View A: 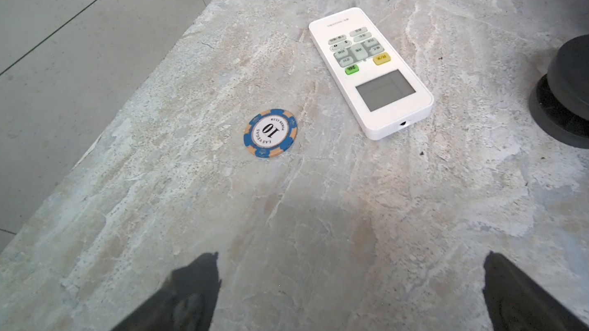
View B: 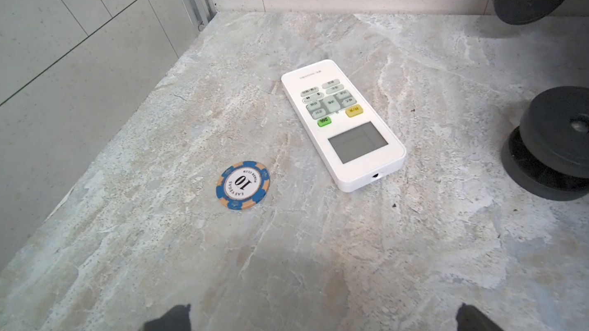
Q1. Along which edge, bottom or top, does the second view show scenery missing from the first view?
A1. top

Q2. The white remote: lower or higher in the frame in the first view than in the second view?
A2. higher

